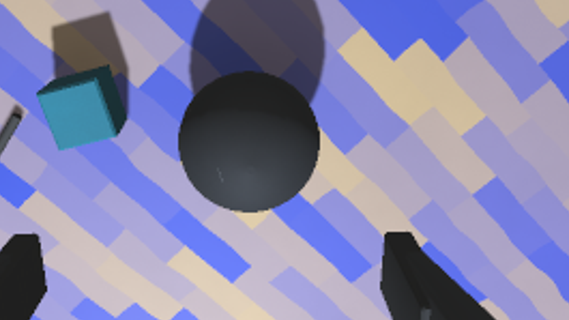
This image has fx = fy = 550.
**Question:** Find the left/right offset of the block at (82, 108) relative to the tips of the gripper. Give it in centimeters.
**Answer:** Something like 6.5 centimeters left.

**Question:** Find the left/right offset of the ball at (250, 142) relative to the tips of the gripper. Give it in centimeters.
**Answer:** Something like 1.1 centimeters right.

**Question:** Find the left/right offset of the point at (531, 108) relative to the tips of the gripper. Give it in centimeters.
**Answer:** Something like 15.5 centimeters right.

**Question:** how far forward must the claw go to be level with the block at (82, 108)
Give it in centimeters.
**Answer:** It's 11.2 centimeters.

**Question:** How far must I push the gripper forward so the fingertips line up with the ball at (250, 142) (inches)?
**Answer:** Around 3.1 inches to go.

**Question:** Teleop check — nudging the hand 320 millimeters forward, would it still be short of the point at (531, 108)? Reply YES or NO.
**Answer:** NO

